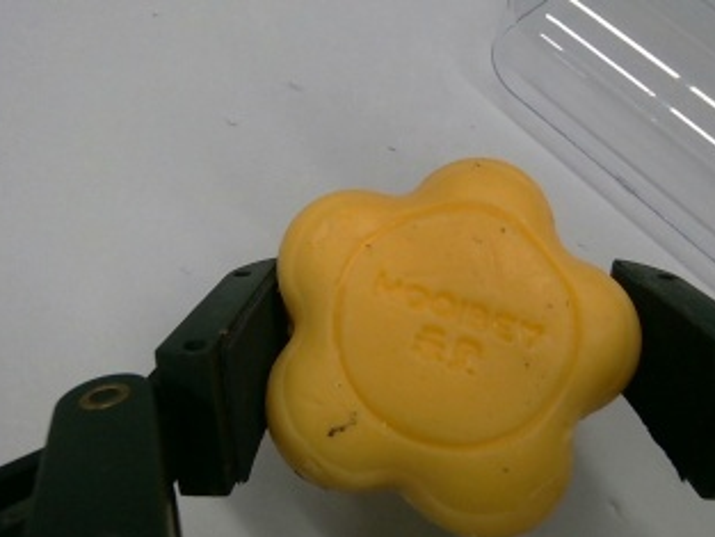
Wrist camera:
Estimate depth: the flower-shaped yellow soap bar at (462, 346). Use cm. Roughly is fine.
7 centimeters
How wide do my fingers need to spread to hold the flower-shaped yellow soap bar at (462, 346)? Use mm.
54 millimeters
